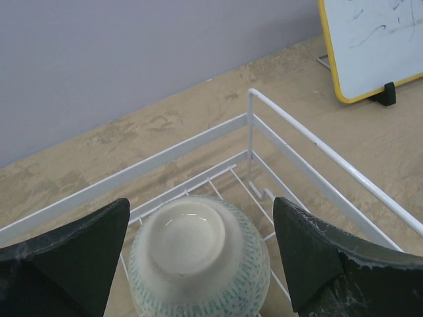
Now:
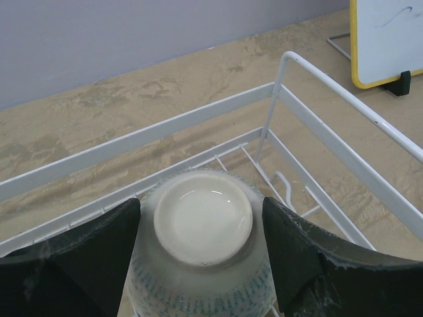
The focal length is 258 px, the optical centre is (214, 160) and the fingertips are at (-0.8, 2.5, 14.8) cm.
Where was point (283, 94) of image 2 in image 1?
[256, 122]
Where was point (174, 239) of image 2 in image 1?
[160, 256]
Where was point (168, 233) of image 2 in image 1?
[156, 252]
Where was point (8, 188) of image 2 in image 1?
[38, 218]
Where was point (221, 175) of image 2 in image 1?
[202, 201]
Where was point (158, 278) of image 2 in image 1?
[148, 286]
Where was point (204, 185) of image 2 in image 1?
[187, 211]
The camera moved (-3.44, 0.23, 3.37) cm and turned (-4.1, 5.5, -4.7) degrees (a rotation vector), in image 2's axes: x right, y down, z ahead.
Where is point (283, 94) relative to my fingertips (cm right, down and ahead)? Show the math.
Same point in image 1: (256, 122)
Lens distortion: small
Corrected for the turn = (256, 122) rotated by (4.1, -5.5, 4.7) degrees = (235, 106)
Shift in x = 235 − 283 = -48 px
Pixels from centre = 235 − 214 = 21 px
Depth = (focal length × move right − pixels from centre × move ahead) / shift = (258 × (-3.44) − 21 × 3.37) / (-48) = (-887.52 − 70.77) / (-48) = -958.29 / (-48) = 20.0 cm
Right of the camera = (x − centre x) × depth / focal length = (283 − 214) × 20.0 / 258 = 5.3 cm
Down from the camera = (y − centre y) × depth / focal length = (94 − 160) × 20.0 / 258 = -5.1 cm
Offset = (right, down, depth) − fingertips = (5.3, -5.1, 20.0) − (-0.8, 2.5, 14.8) = (6.1, -7.6, 5.2) cm
Would the fingertips close on that exact spot? no
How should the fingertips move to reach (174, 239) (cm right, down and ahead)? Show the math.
Same point in image 1: (160, 256)
Lens distortion: small
Corrected for the turn = (160, 256) rotated by (4.1, -5.5, 4.7) degrees = (128, 232)
Shift in x = 128 − 174 = -46 px
Pixels from centre = 128 − 214 = -86 px
Depth = (focal length × move right − pixels from centre × move ahead) / shift = (258 × (-3.44) − (-86) × 3.37) / (-46) = (-887.52 − (-289.82)) / (-46) = -597.7 / (-46) = 13.0 cm
Right of the camera = (x − centre x) × depth / focal length = (174 − 214) × 13.0 / 258 = -2.0 cm
Down from the camera = (y − centre y) × depth / focal length = (239 − 160) × 13.0 / 258 = 4.0 cm
Offset = (right, down, depth) − fingertips = (-2.0, 4.0, 13.0) − (-0.8, 2.5, 14.8) = (-1.2, 1.5, -1.8) cm
Would the fingertips close on that exact spot? yes
